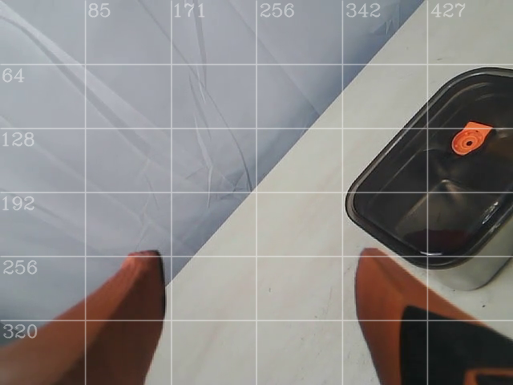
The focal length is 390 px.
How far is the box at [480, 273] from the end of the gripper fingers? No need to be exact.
About 284 millimeters
